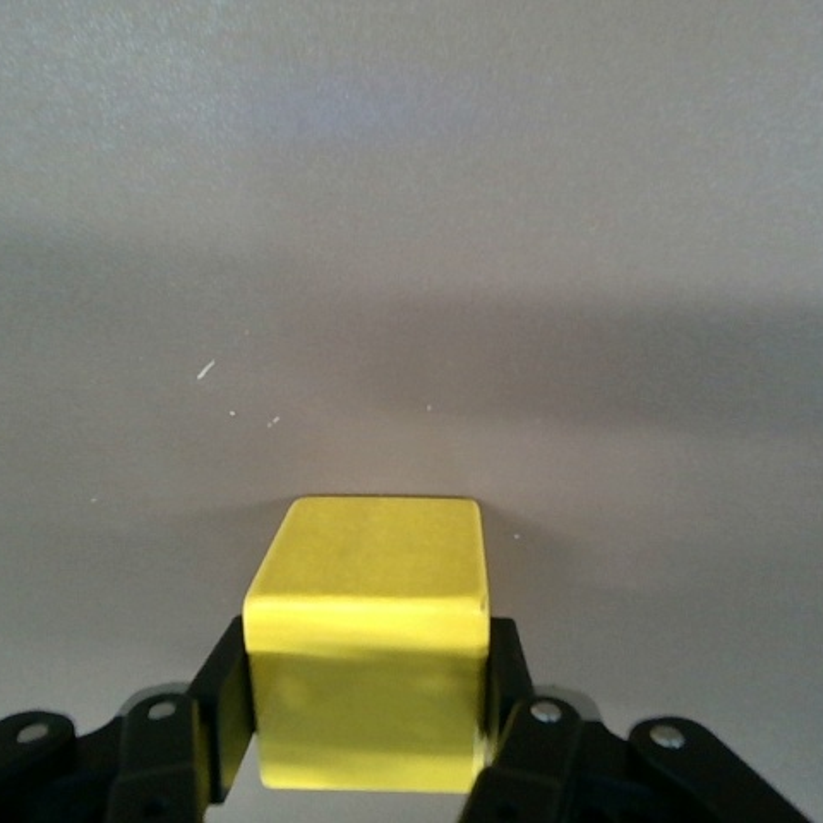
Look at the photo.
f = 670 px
Grasp planning: width of the yellow block @ (366, 666), in inches? Just the number.
1.9
How far is the yellow block @ (366, 666) from me, looking through this camera, in inches? Just the number.
5.2
